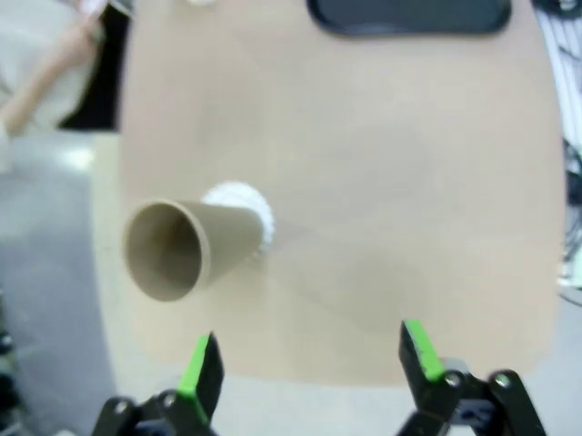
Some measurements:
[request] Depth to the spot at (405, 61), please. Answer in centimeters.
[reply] 33.8 centimeters
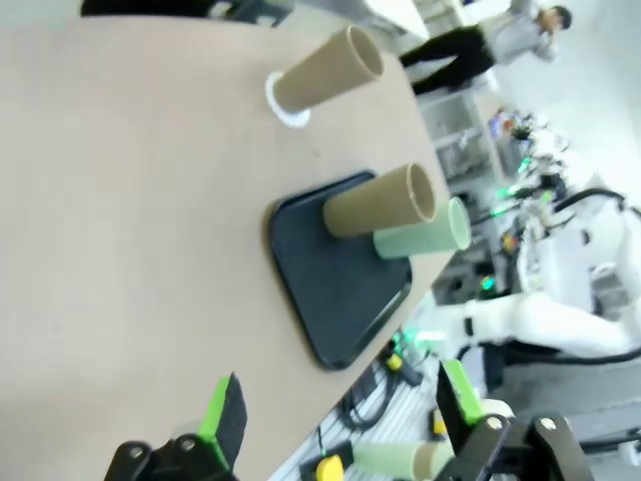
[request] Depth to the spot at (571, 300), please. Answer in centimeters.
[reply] 192.3 centimeters
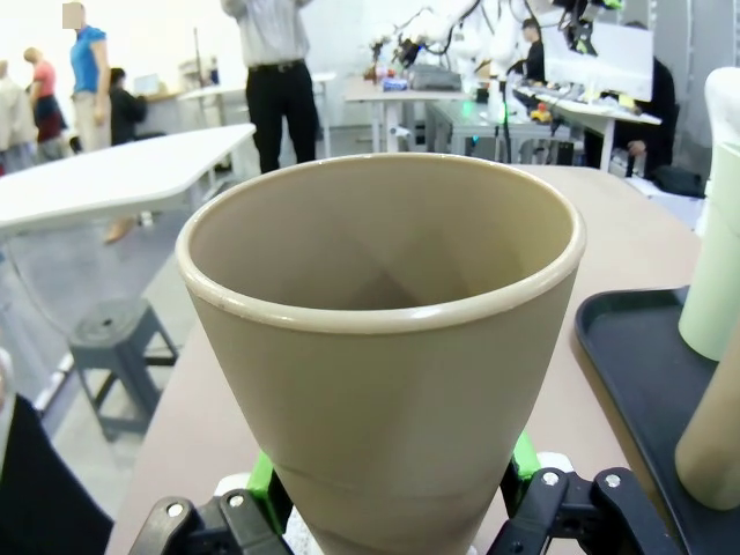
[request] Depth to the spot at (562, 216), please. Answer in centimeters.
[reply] 7.9 centimeters
